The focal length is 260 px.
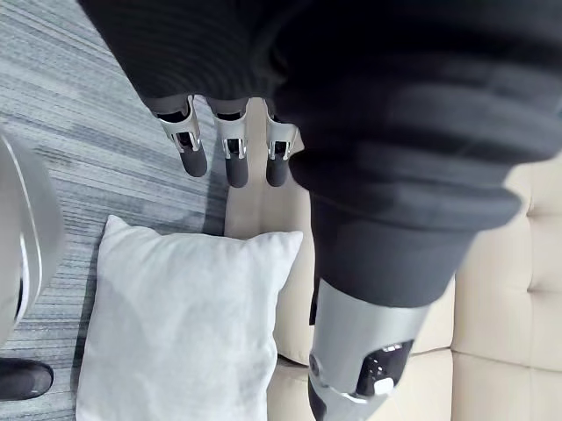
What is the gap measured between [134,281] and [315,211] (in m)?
0.481

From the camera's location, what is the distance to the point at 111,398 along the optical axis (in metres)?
0.434

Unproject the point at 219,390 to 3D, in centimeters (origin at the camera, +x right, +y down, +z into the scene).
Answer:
(-9.5, 23.8, 37.0)

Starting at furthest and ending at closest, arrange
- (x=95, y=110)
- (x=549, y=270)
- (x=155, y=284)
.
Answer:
1. (x=549, y=270)
2. (x=95, y=110)
3. (x=155, y=284)

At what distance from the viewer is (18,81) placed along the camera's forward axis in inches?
18.39

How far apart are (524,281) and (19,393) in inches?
45.06

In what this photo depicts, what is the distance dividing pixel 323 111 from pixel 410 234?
3.1 cm

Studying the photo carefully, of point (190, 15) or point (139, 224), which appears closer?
point (190, 15)

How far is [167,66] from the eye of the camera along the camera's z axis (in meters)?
0.073

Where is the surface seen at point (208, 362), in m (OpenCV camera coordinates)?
(-0.112, 0.204, 0.377)

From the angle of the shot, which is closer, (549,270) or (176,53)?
(176,53)

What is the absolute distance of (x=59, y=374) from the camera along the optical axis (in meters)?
0.464

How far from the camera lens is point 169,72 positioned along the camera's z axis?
0.248 ft

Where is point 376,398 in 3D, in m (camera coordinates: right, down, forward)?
(0.026, 0.053, 0.079)

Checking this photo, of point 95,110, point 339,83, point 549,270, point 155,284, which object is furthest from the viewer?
point 549,270

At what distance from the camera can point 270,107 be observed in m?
0.077

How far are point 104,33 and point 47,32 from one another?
0.669 metres

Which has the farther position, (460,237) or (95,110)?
(95,110)

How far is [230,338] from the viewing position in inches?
14.76

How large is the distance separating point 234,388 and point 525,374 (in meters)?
0.818

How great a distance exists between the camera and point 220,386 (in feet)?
1.213

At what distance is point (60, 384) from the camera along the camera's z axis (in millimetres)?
462
